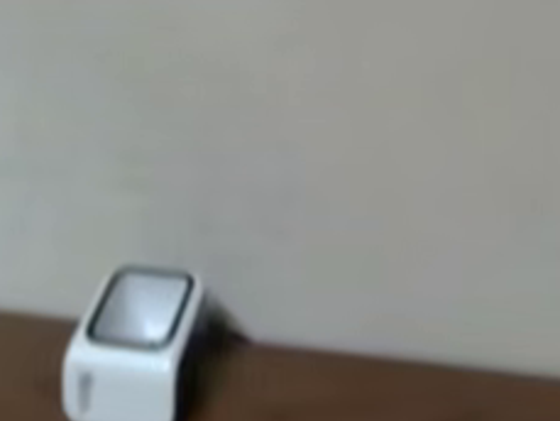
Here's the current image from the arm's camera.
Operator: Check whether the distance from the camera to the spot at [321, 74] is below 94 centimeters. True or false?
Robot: True
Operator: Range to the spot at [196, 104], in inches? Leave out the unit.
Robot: 26.1
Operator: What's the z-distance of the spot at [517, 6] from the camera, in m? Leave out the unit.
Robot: 0.575
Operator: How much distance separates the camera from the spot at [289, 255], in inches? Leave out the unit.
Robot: 27.3
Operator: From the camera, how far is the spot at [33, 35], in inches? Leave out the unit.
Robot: 26.7
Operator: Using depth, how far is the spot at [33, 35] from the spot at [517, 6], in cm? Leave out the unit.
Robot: 40.0
